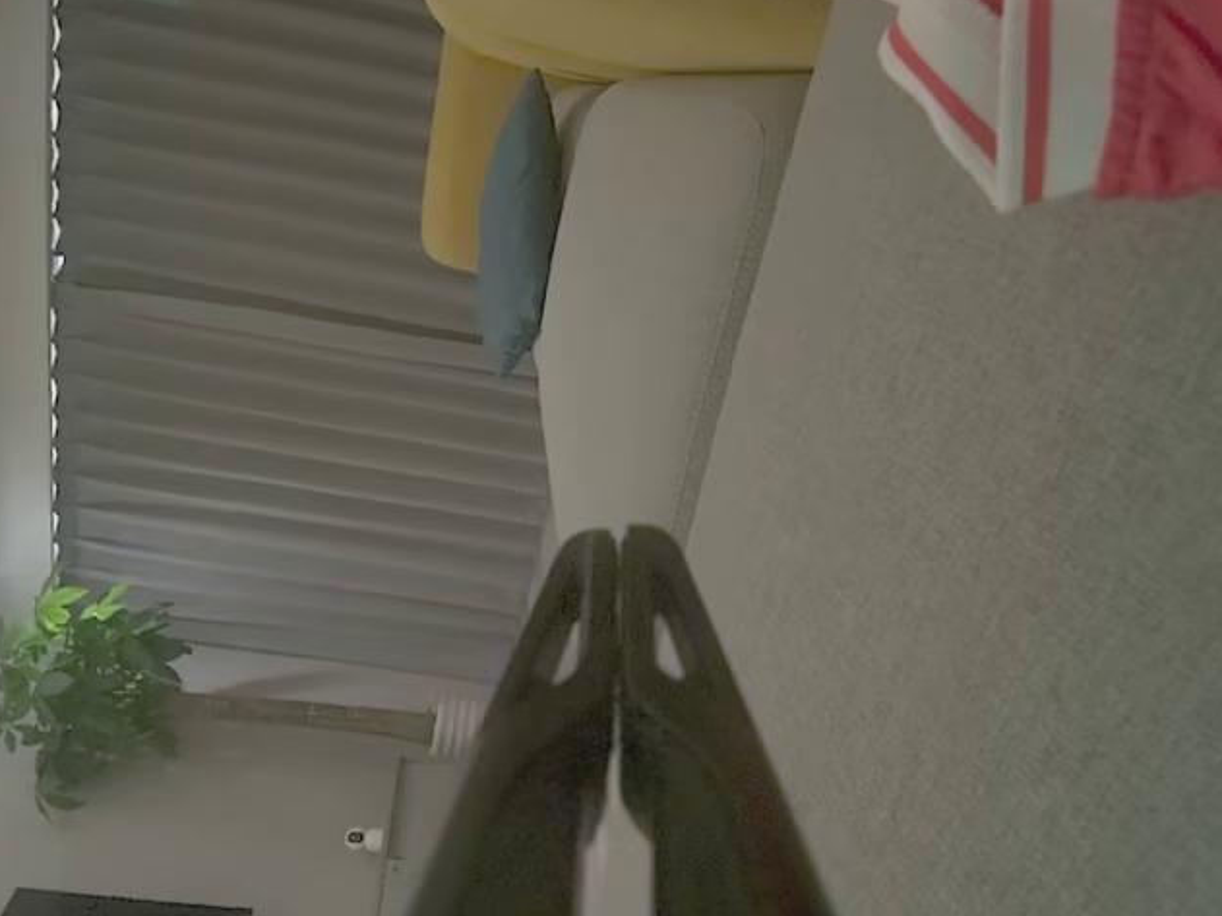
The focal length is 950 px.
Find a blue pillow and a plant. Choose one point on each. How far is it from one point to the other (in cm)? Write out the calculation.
Blue pillow: pixel (518, 200), depth ≈ 176.2 cm
Plant: pixel (78, 674), depth ≈ 340.5 cm
Gap across the image ≈ 212.5 cm
Depth gap = 340.5 - 176.2 = 164.3 cm
Straight-line distance = sqrt(gap across the image^2 + depth gap^2) = sqrt(212.5^2 + 164.3^2) = 268.6 cm
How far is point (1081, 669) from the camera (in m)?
0.18
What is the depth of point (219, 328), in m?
3.83
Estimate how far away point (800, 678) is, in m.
0.30
